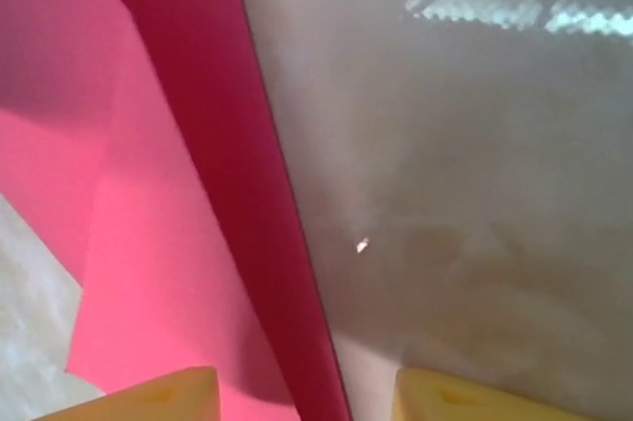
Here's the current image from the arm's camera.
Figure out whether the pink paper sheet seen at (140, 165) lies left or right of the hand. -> left
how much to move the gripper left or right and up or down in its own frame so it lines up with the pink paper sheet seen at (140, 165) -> 3.2 centimetres to the left / 2.7 centimetres up
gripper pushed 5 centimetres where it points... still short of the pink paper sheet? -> no
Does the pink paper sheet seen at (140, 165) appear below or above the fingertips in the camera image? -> above
